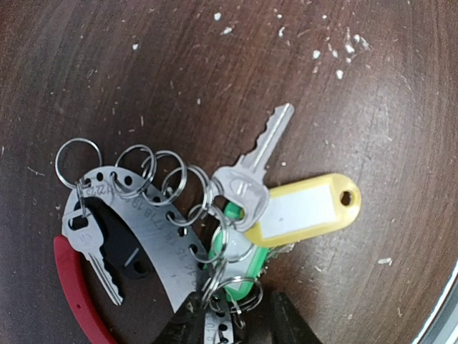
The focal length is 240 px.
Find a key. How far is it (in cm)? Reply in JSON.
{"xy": [84, 236], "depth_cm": 9.9}
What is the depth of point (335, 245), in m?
0.09
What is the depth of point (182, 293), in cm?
9.7
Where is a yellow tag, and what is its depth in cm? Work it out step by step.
Location: (309, 208)
Opposite edges: (294, 183), (309, 237)
Size in the image = sqrt((309 - 294)**2 + (237 - 183)**2) = 56 px
True size ~ 2.2 cm
Distance from the camera = focal length * true size / size in the image = 240 * 2.2 / 56 = 9.4 cm
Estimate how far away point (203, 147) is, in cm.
9.7
